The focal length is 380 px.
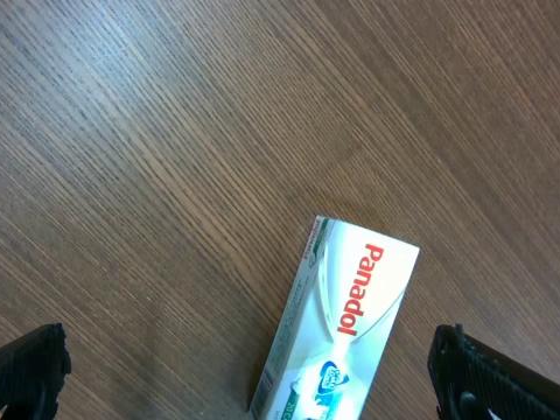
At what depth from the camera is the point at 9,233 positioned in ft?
0.565

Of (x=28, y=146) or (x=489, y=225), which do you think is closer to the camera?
(x=28, y=146)

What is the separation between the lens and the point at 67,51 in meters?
0.173

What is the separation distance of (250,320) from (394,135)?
0.431 feet

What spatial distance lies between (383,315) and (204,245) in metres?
0.099

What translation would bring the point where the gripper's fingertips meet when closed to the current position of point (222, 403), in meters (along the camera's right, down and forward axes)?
(-0.024, 0.073, 0.111)

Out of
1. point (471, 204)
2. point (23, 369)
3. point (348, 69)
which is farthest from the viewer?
point (471, 204)

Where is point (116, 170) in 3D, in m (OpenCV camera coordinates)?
(-0.082, -0.019, 0.183)

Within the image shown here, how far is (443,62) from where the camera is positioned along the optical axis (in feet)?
0.737

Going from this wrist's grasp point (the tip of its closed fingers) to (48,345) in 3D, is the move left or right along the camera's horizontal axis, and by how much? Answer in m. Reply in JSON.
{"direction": "left", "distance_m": 0.045}

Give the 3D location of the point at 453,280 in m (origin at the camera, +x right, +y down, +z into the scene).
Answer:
(0.105, 0.043, 0.237)

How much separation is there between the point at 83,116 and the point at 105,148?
0.019m

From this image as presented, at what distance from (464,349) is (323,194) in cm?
13.5

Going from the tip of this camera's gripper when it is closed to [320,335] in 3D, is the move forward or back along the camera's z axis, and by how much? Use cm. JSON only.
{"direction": "forward", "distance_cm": 9.6}

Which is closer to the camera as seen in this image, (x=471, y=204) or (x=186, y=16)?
(x=186, y=16)

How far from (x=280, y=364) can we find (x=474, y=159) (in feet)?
0.539

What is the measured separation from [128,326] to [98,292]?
24mm

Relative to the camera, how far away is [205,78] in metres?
0.191

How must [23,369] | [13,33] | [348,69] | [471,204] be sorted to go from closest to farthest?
1. [23,369]
2. [13,33]
3. [348,69]
4. [471,204]

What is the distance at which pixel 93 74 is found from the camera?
0.177m

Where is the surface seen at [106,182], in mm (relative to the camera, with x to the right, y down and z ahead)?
(-86, -14, 182)

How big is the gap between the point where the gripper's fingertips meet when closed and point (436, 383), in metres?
0.047

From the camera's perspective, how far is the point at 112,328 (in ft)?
0.617

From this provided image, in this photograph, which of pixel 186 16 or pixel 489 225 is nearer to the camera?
pixel 186 16

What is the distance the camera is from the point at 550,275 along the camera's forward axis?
25.6cm

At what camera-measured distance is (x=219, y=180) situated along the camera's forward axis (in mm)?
197

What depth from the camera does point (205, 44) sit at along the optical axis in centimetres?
19.0
